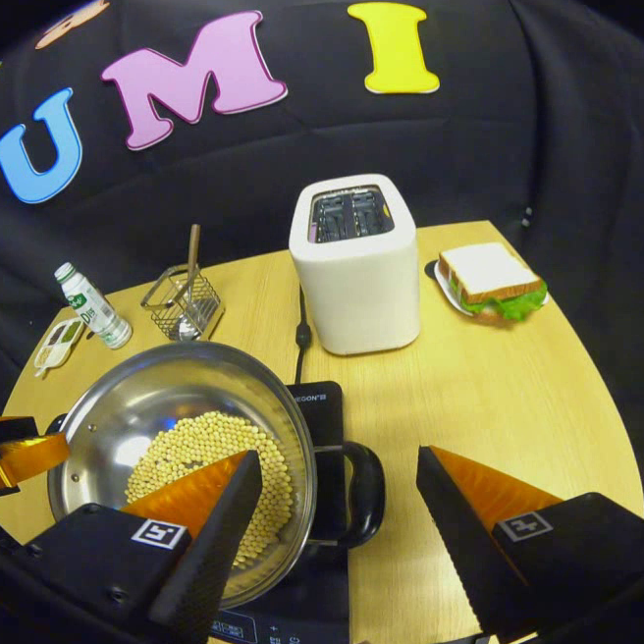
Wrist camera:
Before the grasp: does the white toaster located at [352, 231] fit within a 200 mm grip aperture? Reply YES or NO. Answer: YES.
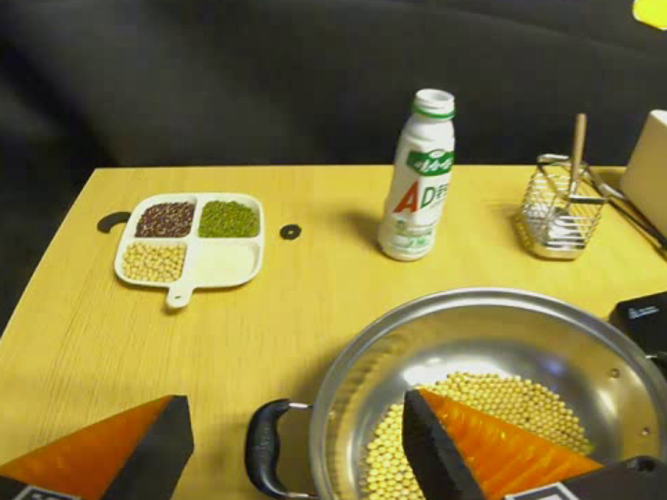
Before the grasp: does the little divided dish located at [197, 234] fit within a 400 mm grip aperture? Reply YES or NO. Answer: YES.
